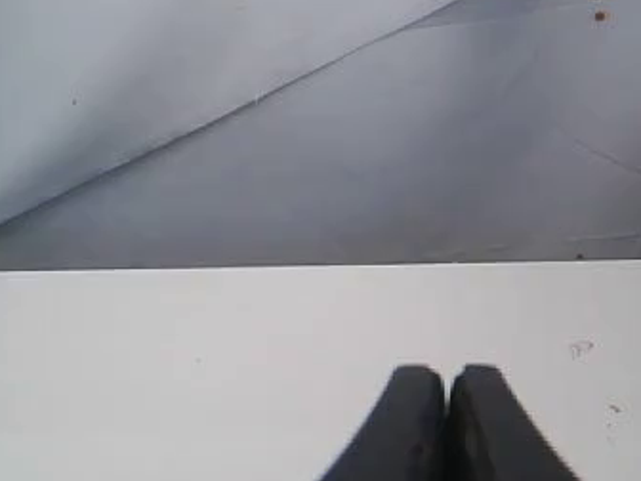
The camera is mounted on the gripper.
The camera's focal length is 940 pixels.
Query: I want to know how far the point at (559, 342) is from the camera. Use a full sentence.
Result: The estimated depth of the point at (559, 342) from the camera is 59.1 cm.
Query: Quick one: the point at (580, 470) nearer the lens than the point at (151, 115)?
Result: Yes.
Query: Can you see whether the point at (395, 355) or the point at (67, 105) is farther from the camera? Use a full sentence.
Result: Comparing the point at (67, 105) and the point at (395, 355), the more distant object is the point at (67, 105).
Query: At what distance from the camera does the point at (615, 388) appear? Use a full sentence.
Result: The distance from the camera to the point at (615, 388) is 53.6 cm.
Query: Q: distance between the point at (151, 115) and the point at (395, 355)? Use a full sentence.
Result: The vector from the point at (151, 115) to the point at (395, 355) has a length of 50.9 cm.
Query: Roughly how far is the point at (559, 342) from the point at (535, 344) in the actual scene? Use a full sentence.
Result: The straight-line distance between the point at (559, 342) and the point at (535, 344) is 1.6 cm.
